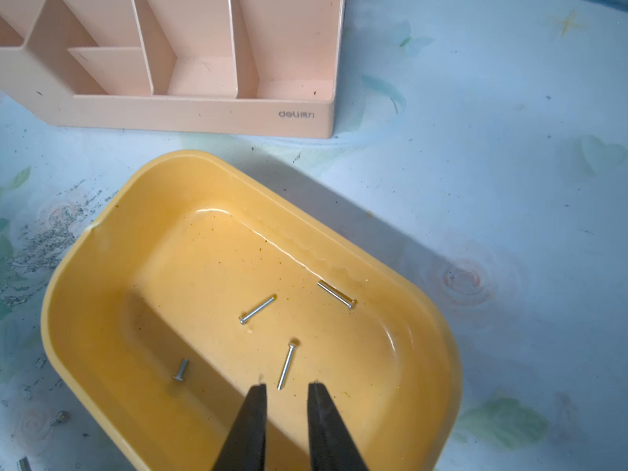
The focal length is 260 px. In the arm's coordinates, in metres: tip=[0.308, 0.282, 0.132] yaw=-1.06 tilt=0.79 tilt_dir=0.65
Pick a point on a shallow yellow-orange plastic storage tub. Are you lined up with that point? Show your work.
Shallow yellow-orange plastic storage tub: pixel (196, 244)
Going straight down, the gripper lands at: (301, 365)
Offset right in the picture ~ -0.095 m
Offset up in the picture ~ 0.094 m
Picture right, in the arm's axes = (cos(yaw), sin(yaw)) = (cos(-1.06), sin(-1.06)) = (0.489, -0.872)
Picture up, in the arm's axes = (-sin(yaw), cos(yaw)) = (0.872, 0.489)
Move = offset right * picture right + offset up * picture up = -0.095 * (0.489, -0.872) + 0.094 * (0.872, 0.489) = (0.036, 0.129) m
New position = tip + move = (0.308, 0.282) + (0.036, 0.129) = (0.344, 0.411) m
Distance to move = sqrt(0.036**2 + 0.129**2) = 0.134 m
Lined up (within 0.02 m)? 0.134 >= 0.02, so no
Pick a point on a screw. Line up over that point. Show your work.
Screw: pixel (243, 318)
Going straight down, the gripper lands at: (301, 365)
Offset right in the picture ~ -0.047 m
Offset up in the picture ~ 0.032 m
Picture right, in the arm's axes = (cos(yaw), sin(yaw)) = (cos(-1.06), sin(-1.06)) = (0.489, -0.872)
Picture up, in the arm's axes = (-sin(yaw), cos(yaw)) = (0.872, 0.489)
Move = offset right * picture right + offset up * picture up = -0.047 * (0.489, -0.872) + 0.032 * (0.872, 0.489) = (0.005, 0.057) m
New position = tip + move = (0.308, 0.282) + (0.005, 0.057) = (0.313, 0.339) m
Distance to move = sqrt(0.005**2 + 0.057**2) = 0.057 m
Lined up before the move (within 0.02 m)? 0.057 >= 0.02, so no
